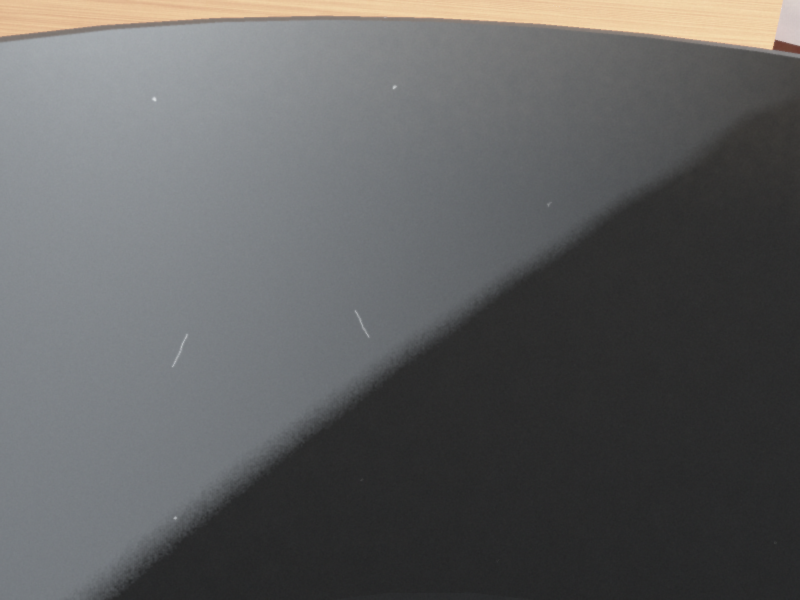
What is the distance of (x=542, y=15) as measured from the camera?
30.76 inches

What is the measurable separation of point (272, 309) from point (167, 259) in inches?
0.85

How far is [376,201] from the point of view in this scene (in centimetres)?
18.8

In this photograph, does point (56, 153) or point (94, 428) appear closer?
point (56, 153)

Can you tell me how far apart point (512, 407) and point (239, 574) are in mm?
59

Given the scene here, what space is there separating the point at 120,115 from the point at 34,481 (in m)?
0.06

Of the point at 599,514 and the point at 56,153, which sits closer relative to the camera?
the point at 56,153

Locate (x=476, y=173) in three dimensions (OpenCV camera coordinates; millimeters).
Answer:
(13, -21, 189)

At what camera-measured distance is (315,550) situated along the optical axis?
0.21 metres

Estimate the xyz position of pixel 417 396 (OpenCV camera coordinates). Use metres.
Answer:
(0.003, 0.017, 0.205)

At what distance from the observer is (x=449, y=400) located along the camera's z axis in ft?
0.68

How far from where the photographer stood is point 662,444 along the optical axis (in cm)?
20.5

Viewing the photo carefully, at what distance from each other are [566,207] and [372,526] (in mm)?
71

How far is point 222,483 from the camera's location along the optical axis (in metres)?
0.20

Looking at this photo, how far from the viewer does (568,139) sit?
7.33 inches

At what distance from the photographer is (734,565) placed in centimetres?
20.7

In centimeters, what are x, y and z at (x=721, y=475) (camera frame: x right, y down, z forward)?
(5.7, 3.1, 20.2)

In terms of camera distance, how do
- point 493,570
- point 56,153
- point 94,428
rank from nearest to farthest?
point 56,153, point 94,428, point 493,570

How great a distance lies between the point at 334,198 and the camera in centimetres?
18.5

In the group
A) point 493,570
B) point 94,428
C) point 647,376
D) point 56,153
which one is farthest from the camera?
point 493,570

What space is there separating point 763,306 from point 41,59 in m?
0.12

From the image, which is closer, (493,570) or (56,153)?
(56,153)

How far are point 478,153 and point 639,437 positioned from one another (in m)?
0.06
